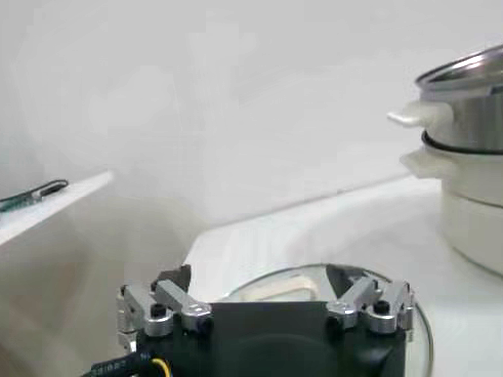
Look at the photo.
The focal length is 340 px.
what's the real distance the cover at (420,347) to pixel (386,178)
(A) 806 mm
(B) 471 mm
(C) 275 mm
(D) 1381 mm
B
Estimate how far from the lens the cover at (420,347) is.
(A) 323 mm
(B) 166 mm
A
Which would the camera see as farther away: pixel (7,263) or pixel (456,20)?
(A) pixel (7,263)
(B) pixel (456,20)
A
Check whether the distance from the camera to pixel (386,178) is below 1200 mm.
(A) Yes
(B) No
A
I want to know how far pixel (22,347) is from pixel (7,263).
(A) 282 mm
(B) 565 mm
A
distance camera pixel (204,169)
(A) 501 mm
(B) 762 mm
B
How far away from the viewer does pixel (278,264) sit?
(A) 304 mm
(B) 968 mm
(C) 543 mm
C
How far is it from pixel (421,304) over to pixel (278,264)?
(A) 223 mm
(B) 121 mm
A
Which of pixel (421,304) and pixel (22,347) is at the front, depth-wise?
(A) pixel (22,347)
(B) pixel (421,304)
B
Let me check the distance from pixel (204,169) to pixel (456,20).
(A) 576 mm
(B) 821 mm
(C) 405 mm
A
